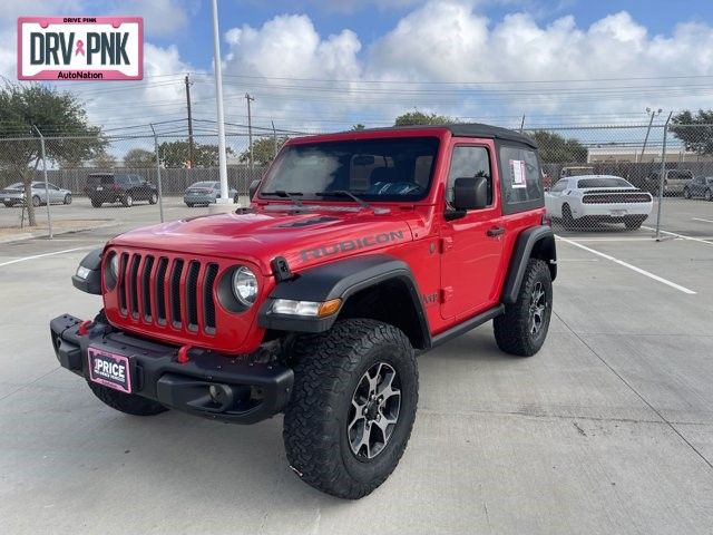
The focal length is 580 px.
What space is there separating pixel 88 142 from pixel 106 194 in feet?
27.8

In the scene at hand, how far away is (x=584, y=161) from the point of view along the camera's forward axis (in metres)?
20.1

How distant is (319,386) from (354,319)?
0.46 metres

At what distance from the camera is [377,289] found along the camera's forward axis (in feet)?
10.1

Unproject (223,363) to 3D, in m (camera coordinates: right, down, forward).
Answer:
(-0.59, 0.43, 2.56)

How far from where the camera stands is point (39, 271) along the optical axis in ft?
30.6

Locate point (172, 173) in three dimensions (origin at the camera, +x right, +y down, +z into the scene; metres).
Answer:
(-10.51, -5.37, 33.03)

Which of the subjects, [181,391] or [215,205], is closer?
[181,391]

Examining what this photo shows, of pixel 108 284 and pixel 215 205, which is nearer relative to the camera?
pixel 108 284

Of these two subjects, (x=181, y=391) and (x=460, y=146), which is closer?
(x=181, y=391)

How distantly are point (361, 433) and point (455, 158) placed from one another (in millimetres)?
1881

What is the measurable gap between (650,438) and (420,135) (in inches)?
90.7

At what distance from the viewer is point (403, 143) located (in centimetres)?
378

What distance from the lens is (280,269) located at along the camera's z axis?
8.43ft

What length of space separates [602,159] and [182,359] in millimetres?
27765

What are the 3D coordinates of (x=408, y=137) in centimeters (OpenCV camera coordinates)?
(34, -85, 378)

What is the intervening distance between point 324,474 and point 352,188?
1.91 meters

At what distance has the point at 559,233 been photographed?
46.4 feet

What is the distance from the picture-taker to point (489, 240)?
405 cm

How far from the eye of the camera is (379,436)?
2.95 metres

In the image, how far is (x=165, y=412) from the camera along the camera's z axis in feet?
12.7

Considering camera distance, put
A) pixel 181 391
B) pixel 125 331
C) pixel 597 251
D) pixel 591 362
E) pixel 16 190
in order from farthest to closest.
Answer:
pixel 16 190 → pixel 597 251 → pixel 591 362 → pixel 125 331 → pixel 181 391

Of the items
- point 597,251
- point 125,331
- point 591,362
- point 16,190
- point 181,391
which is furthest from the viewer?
point 16,190
